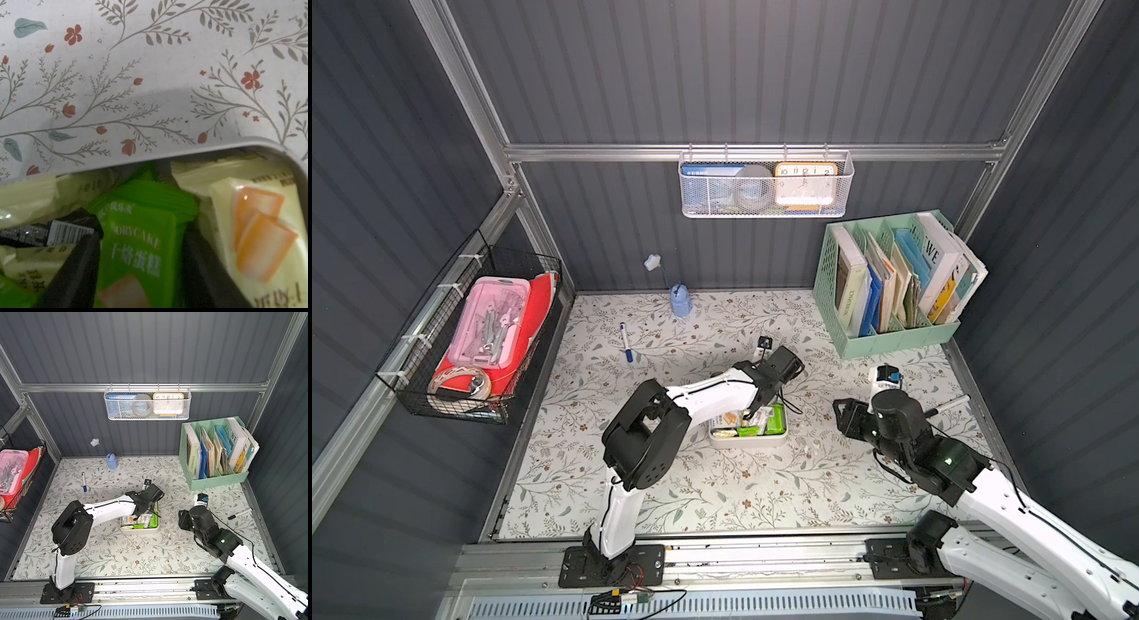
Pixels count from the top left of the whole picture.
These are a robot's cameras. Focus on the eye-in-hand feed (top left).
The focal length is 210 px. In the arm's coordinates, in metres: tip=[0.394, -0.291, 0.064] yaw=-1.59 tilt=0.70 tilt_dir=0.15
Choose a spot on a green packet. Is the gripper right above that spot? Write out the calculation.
Green packet: at (138, 266)
Spot straight below the gripper: (137, 244)
Gap right in the picture ≈ 0.002 m
Gap up in the picture ≈ -0.004 m
Picture right, in the arm's axes = (cos(yaw), sin(yaw)) = (cos(-1.59), sin(-1.59)) = (-0.019, -1.000)
Picture up, in the arm's axes = (-sin(yaw), cos(yaw)) = (1.000, -0.019)
Move = gap right × picture right + gap up × picture up = 0.002 × (-0.019, -1.000) + (-0.004) × (1.000, -0.019) = (-0.004, -0.002) m
Target = tip + move = (0.394, -0.291) + (-0.004, -0.002) = (0.390, -0.293) m
Distance to move = √((-0.004)² + (-0.002)²) = 0.004 m
Lined up (within 0.02 m)? 0.004 < 0.02, so yes
